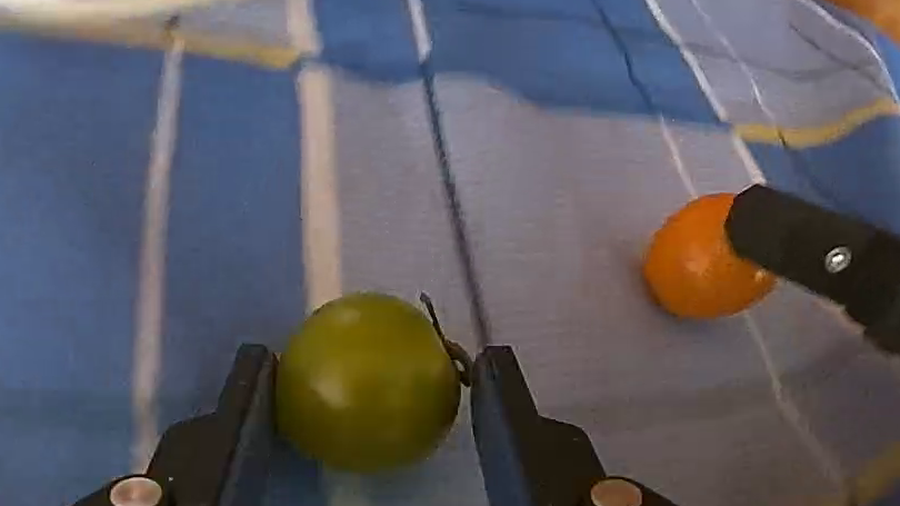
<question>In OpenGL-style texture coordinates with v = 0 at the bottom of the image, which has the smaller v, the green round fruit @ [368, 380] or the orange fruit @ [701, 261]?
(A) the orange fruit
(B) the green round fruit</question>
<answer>B</answer>
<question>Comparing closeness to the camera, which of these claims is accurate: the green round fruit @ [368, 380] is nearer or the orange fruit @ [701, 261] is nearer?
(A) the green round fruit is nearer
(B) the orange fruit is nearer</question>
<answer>A</answer>
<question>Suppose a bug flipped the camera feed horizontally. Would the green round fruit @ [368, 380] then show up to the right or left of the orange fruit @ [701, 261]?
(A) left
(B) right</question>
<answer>B</answer>
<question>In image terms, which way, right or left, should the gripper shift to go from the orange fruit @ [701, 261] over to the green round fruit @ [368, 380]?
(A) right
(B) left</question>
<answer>B</answer>
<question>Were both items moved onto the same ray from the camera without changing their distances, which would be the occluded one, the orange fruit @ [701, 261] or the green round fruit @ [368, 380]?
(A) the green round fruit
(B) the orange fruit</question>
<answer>B</answer>
